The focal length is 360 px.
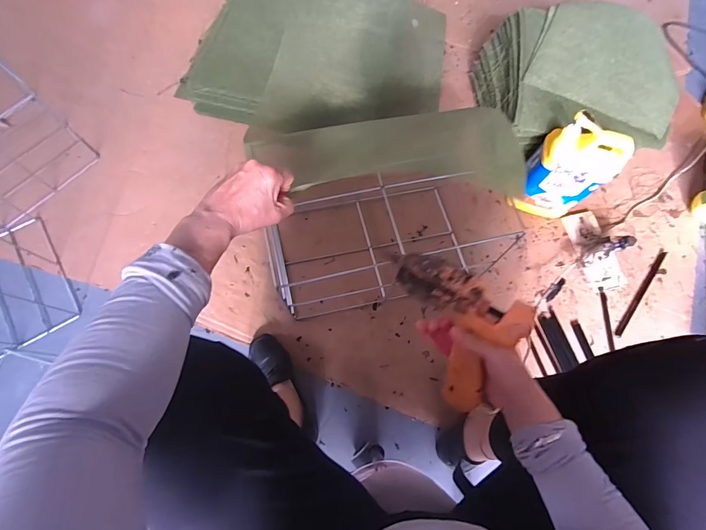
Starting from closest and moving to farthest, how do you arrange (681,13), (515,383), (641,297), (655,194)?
(515,383) → (641,297) → (655,194) → (681,13)

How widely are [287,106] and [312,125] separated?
0.074 m

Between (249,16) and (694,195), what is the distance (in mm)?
1294

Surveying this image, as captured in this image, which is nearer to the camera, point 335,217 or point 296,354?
point 296,354

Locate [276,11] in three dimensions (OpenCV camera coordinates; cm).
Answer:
(-21.9, -72.6, 104.7)

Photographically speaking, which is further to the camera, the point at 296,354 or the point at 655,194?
the point at 655,194

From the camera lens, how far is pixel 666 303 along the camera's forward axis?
2.819 feet

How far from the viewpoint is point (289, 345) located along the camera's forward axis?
0.785 m

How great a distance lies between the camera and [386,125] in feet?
2.644

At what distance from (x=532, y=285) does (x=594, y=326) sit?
0.520 ft

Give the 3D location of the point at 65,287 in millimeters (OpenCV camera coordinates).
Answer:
(-635, 49, 805)

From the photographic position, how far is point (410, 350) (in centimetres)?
79.2

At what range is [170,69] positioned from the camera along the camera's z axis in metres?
1.008

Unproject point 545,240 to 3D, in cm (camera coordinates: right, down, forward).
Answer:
(47.5, -6.1, 89.8)

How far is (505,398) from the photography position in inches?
16.33

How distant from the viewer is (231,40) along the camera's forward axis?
1018 millimetres

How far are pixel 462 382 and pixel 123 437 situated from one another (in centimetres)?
34.5

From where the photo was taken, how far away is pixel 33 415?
0.220 metres

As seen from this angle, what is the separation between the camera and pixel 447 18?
112.7 cm

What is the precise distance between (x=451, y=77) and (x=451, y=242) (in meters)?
0.519

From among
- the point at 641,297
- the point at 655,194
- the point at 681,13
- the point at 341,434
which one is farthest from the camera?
the point at 681,13

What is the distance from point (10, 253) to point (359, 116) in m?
0.868

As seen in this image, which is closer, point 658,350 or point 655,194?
point 658,350
